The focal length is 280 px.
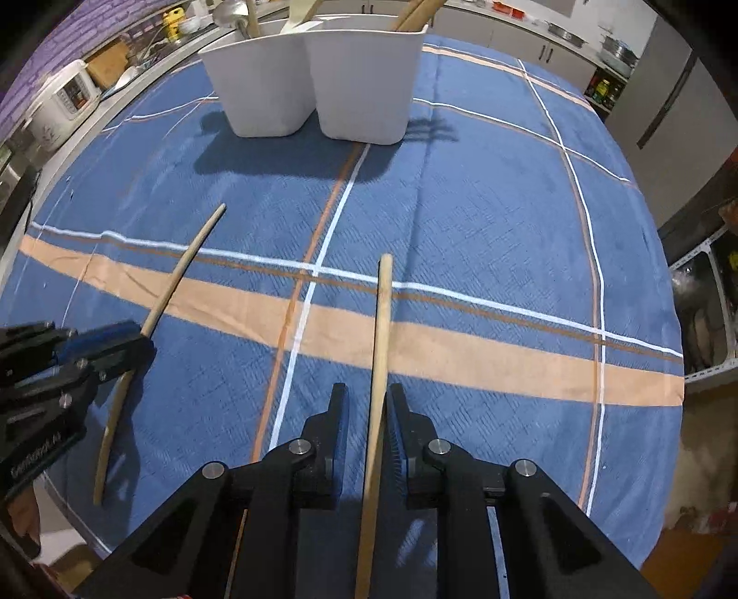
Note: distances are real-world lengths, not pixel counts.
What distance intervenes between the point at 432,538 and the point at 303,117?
287mm

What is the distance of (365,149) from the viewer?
0.179 metres

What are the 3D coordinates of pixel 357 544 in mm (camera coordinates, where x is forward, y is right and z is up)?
(105, -3, -109)

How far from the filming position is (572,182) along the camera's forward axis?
17.7 centimetres

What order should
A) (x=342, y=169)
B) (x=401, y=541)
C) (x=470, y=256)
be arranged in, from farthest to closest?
1. (x=342, y=169)
2. (x=470, y=256)
3. (x=401, y=541)

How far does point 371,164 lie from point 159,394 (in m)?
0.198

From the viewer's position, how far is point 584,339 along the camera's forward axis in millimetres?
135

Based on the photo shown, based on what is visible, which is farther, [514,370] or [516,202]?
[516,202]

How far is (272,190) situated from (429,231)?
0.105m

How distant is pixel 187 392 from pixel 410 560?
0.145m

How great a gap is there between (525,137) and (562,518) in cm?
28.6

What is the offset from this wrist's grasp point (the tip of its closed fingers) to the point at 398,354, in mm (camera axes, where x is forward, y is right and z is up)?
(5, 15, 19)

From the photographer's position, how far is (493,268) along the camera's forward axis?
14.9cm

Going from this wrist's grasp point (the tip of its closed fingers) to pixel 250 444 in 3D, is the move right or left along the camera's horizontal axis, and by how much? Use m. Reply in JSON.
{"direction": "left", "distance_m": 0.056}

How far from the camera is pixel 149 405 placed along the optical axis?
124 millimetres

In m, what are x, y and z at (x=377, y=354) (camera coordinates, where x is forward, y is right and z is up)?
(0.133, 0.006, -0.017)

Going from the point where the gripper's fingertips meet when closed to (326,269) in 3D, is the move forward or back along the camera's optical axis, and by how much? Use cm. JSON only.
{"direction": "forward", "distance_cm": 1.9}

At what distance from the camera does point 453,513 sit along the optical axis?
52mm

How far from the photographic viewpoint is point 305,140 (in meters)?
0.184

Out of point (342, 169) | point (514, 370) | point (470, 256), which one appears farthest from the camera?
point (342, 169)

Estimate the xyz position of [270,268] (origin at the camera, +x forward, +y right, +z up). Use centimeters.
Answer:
(14.9, -5.2, 2.8)

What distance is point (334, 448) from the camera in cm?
8.0

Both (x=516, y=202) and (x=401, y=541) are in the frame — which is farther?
(x=516, y=202)

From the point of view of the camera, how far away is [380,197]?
16.4 cm

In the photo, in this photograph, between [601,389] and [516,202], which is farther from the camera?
[516,202]

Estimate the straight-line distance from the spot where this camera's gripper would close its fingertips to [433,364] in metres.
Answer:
0.035
